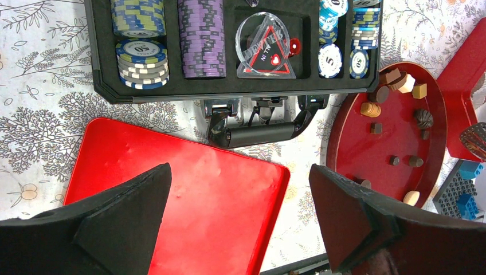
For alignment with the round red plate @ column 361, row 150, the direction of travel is right.
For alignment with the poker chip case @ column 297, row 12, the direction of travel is right.
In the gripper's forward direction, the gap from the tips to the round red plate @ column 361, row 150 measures 169 mm.
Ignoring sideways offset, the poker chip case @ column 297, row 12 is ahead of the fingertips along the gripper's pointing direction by 188 mm.
